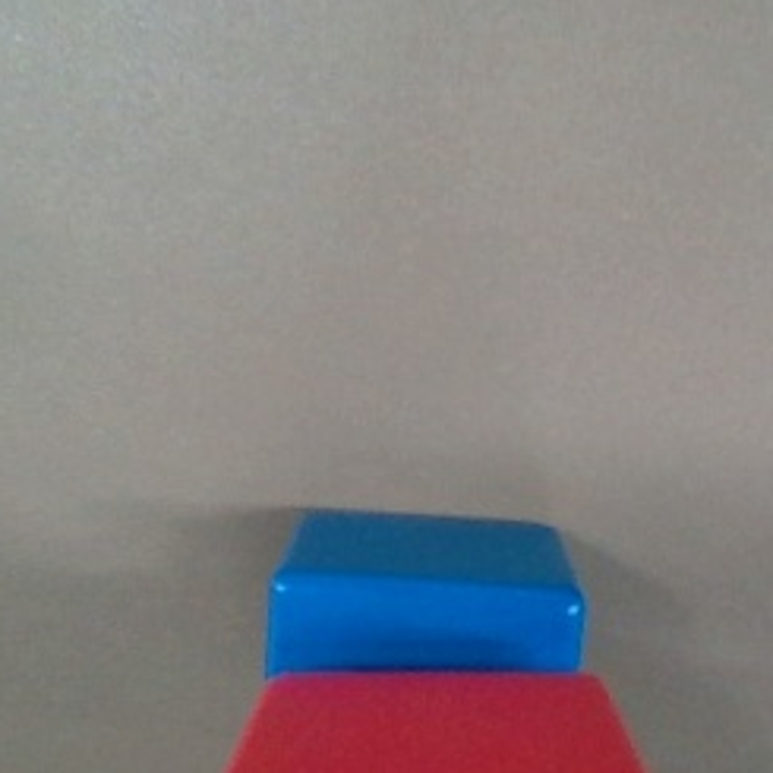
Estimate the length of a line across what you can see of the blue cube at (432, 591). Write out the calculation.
Physical span ≈ 4.8 cm
Endpoints: (271, 595), (583, 588)
Span in the image = √((583 − 271)² + (595 − 588)²) = 312 px
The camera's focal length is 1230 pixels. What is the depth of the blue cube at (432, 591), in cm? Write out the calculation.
Depth = focal length × physical span / span in the image = 1230 × 4.8 / 312 = 18.9 cm
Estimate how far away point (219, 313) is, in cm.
22.2
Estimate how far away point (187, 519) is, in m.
0.23
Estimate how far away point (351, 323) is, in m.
0.22
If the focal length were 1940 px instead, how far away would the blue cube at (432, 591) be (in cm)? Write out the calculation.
Depth = focal length × physical span / span in the image = 1940 × 4.8 / 312 = 29.8 cm
